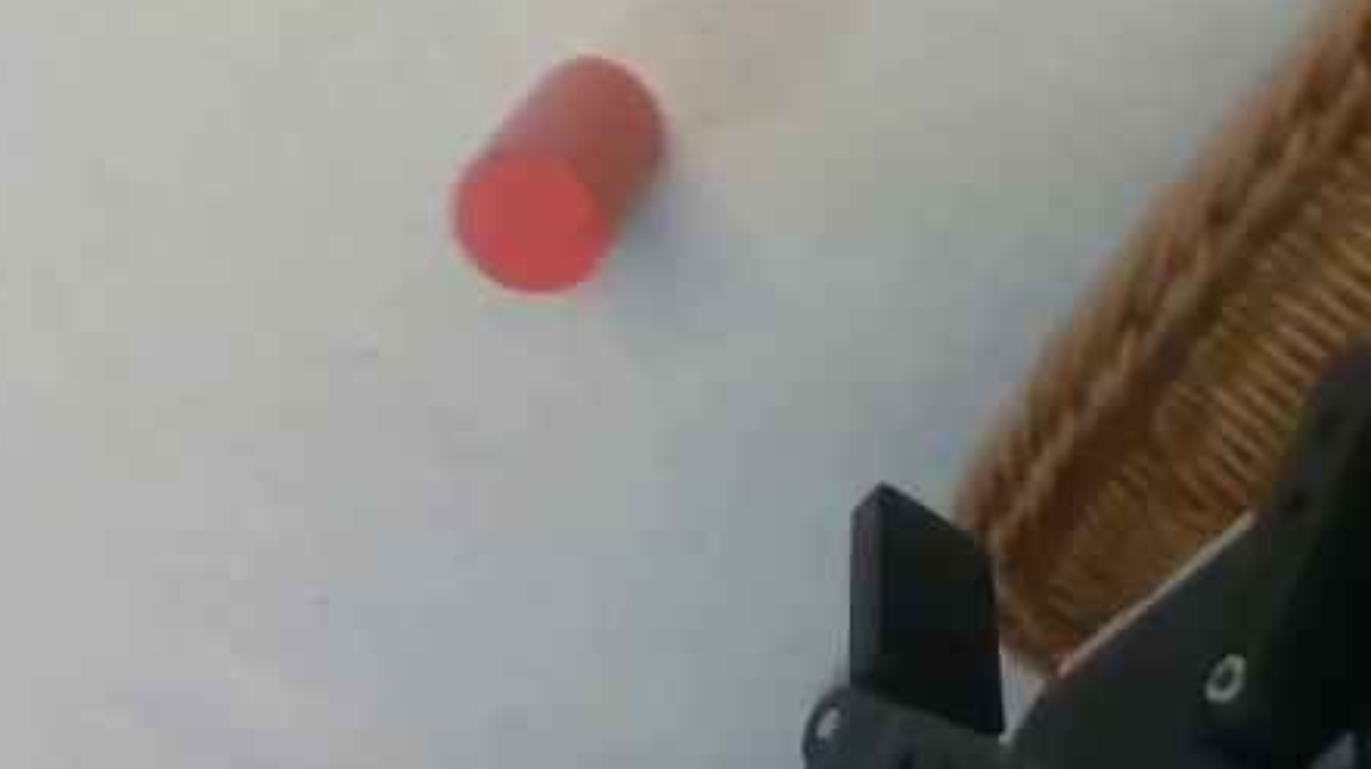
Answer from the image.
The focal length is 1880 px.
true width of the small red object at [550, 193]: 0.027 metres
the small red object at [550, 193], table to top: 0.057 metres
